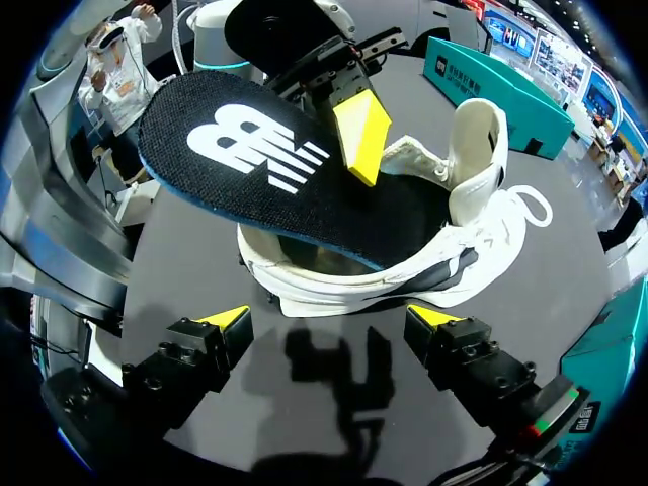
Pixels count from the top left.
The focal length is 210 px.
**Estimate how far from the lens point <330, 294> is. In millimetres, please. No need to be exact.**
Approximately 120 mm.

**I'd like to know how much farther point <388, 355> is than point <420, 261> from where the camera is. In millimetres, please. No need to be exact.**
Approximately 61 mm.

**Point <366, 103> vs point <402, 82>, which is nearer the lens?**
Point <366, 103>.

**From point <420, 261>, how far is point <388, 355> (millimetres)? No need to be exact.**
Approximately 114 mm.

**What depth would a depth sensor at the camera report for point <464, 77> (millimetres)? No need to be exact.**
Approximately 303 mm.

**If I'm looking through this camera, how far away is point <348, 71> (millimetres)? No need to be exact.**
Approximately 97 mm.

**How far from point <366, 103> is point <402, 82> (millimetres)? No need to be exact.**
Approximately 517 mm.

